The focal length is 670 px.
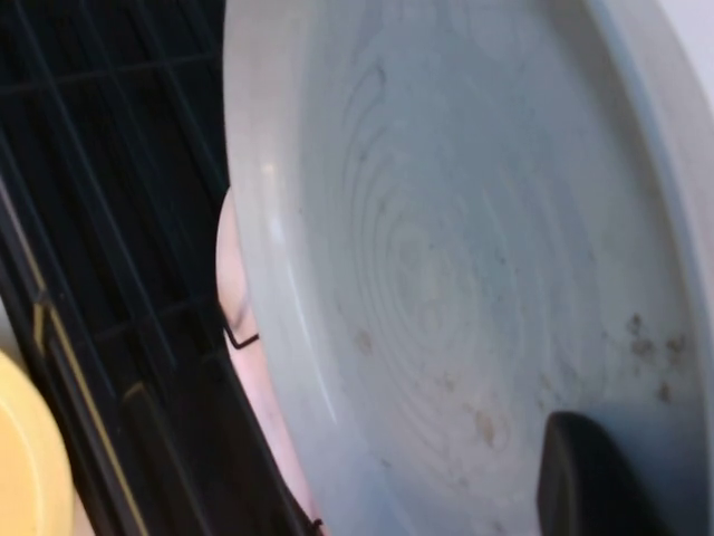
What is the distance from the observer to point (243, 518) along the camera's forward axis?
33.6 cm

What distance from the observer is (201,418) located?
33.7 cm

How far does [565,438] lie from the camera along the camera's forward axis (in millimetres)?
102

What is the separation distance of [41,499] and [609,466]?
284 millimetres

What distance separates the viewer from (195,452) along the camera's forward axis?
1.090 ft

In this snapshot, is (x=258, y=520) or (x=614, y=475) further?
(x=258, y=520)

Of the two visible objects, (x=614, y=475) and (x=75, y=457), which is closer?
(x=614, y=475)

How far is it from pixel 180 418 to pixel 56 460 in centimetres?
5.7

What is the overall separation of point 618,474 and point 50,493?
28.6 centimetres

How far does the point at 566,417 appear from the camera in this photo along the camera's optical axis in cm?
11.0

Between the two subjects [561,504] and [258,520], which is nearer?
[561,504]

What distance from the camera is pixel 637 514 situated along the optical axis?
0.081m

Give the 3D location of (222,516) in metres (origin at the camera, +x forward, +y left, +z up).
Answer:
(0.331, 0.061, -0.118)

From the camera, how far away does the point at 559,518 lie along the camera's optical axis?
0.100 m

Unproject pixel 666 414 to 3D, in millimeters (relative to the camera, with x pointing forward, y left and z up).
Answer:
(94, -44, -19)

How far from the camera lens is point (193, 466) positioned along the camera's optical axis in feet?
1.083

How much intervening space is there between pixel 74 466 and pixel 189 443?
0.181ft

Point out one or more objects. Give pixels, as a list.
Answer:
- plate (445, 247)
